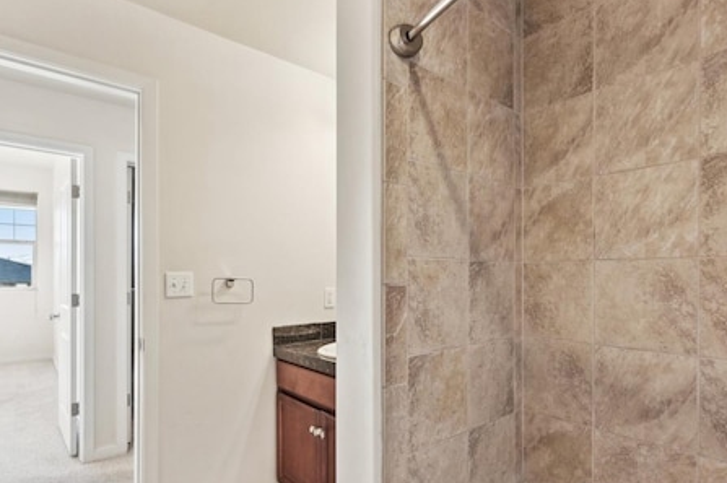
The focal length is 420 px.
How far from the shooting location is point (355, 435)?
118cm

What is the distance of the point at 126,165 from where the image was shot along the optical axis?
312 cm

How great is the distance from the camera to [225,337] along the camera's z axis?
6.85ft

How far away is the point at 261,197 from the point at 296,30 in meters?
0.83

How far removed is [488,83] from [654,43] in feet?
1.65

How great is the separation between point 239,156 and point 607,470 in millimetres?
2069

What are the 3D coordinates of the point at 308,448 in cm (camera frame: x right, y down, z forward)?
(-26, 101, 197)

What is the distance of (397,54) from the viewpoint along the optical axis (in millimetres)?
1249

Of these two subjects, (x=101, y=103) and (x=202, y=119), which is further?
(x=101, y=103)

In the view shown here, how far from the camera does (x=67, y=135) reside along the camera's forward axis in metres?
2.93

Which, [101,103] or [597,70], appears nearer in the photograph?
[597,70]

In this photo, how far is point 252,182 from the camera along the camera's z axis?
224cm

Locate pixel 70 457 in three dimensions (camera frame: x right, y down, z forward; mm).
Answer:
(-1974, 1472, 2797)

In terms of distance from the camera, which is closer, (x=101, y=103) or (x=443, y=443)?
(x=443, y=443)

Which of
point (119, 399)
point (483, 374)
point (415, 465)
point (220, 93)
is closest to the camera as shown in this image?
point (415, 465)

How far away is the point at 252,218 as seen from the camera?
2.23 metres

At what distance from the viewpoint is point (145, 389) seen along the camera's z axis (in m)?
1.83

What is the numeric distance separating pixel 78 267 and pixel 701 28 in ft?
11.4

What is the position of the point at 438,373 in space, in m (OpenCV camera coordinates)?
(0.24, 0.42, 1.28)

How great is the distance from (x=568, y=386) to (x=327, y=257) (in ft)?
4.85

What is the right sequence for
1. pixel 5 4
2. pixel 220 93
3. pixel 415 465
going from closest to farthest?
pixel 415 465 < pixel 5 4 < pixel 220 93

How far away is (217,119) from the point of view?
2145 mm

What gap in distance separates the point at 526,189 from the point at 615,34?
0.56 meters
